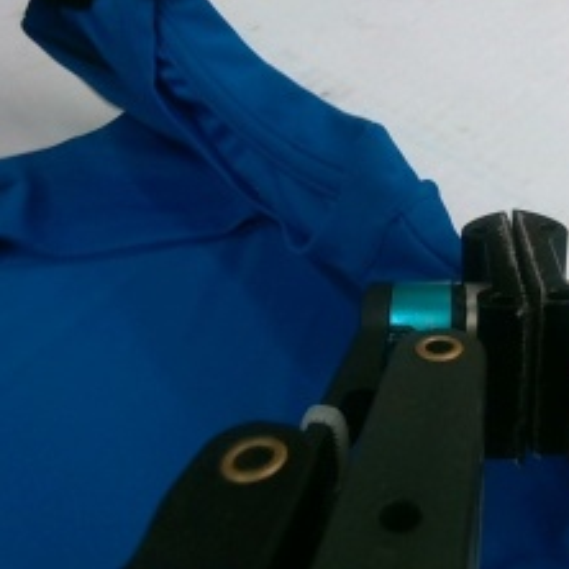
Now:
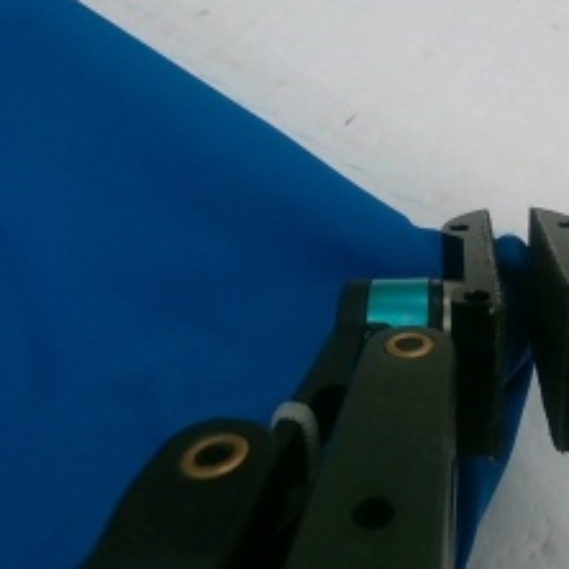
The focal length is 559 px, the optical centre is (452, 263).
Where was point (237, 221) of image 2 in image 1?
hidden
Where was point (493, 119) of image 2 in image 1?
out of view
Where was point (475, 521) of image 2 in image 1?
out of view
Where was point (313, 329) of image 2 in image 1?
out of view
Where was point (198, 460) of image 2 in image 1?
on the gripper
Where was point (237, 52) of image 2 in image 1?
[493, 158]
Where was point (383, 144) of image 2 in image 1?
out of view
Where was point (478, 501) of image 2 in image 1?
out of view
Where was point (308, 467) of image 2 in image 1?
on the gripper
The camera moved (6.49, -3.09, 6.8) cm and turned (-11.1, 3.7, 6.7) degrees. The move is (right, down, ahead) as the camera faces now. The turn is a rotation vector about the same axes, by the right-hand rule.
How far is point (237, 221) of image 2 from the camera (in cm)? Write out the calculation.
Match in image 1: hidden, so can't triangulate
Depth by eye ≈ 13.8 cm
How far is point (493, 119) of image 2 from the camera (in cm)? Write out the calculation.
Match in image 1: out of view, so can't triangulate
Depth by eye ≈ 16.5 cm
